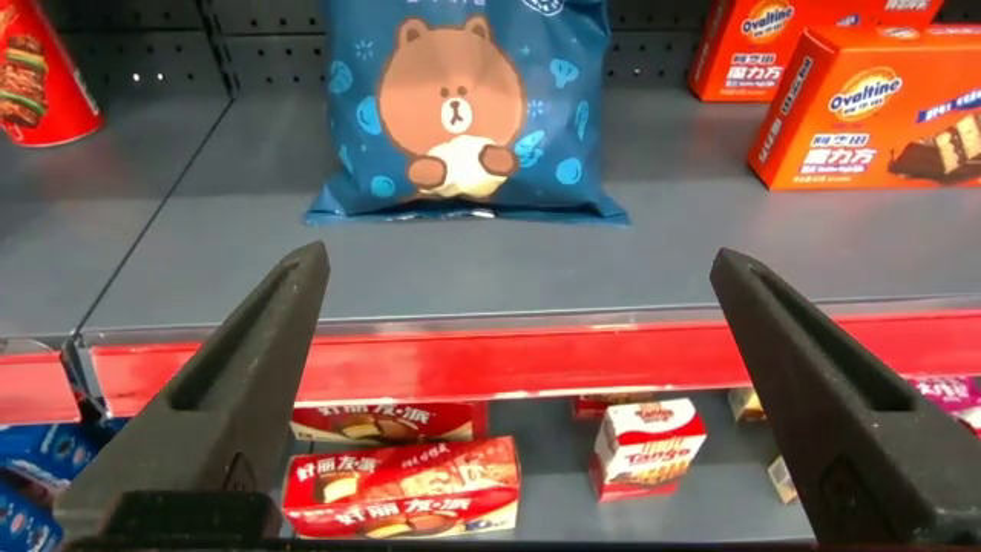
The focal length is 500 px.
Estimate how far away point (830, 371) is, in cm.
8.4
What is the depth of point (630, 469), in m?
0.566
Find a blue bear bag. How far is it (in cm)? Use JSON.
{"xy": [465, 77], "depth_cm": 29.4}
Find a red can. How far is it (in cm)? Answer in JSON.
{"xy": [49, 109], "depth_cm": 38.6}
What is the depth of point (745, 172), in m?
0.382
